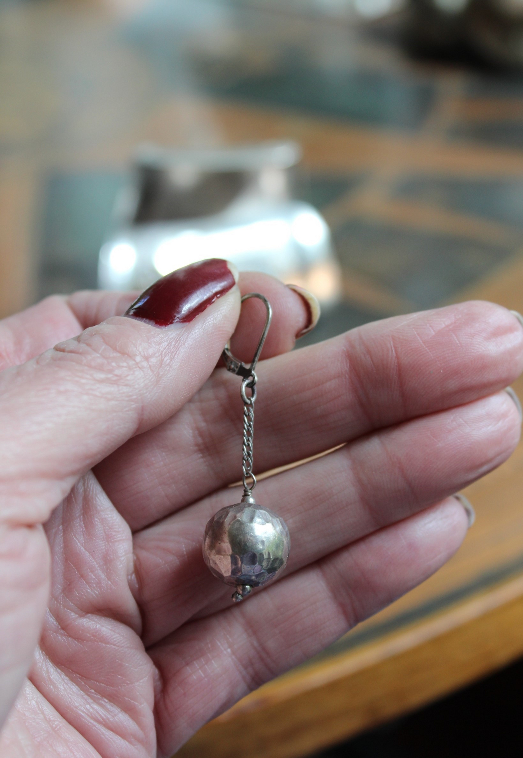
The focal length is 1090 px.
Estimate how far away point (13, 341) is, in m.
0.19
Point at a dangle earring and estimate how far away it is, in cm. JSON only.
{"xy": [246, 521], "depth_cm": 17.1}
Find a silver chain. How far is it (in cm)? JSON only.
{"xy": [248, 432], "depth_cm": 18.3}
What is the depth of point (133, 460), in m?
0.18
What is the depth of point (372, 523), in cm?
18.3
